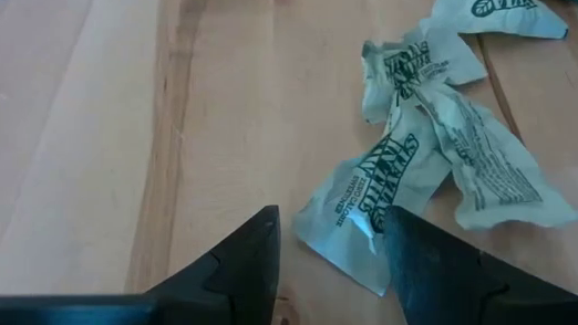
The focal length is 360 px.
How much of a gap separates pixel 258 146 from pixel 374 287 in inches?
2.35

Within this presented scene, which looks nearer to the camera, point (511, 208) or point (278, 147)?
point (511, 208)

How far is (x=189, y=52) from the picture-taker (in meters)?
0.152

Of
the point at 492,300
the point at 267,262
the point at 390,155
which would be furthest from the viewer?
the point at 390,155

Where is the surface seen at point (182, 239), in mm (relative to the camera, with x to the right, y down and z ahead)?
(-33, 24, 112)

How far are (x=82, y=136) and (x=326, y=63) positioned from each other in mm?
96

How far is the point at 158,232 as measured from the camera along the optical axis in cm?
11.4

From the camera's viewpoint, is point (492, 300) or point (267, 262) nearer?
point (492, 300)

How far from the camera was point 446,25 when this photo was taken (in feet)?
0.458

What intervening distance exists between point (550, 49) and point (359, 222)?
109 mm

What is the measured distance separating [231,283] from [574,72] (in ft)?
0.483

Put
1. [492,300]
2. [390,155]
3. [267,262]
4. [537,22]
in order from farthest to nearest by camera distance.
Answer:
[537,22] → [390,155] → [267,262] → [492,300]

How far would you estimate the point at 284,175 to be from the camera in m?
0.120

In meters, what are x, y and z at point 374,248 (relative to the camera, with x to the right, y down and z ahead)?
(0.025, 0.025, 0.103)

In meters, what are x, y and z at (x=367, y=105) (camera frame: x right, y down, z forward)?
(0.026, -0.019, 0.120)

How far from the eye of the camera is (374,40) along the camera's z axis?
0.481ft

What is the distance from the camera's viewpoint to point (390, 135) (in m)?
0.115

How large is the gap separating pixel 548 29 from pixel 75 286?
7.51 inches

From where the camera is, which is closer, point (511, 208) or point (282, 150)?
point (511, 208)

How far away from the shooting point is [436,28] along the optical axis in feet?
0.455

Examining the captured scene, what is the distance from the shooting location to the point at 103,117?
138mm

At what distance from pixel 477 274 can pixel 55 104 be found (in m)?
0.155

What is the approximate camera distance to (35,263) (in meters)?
0.112
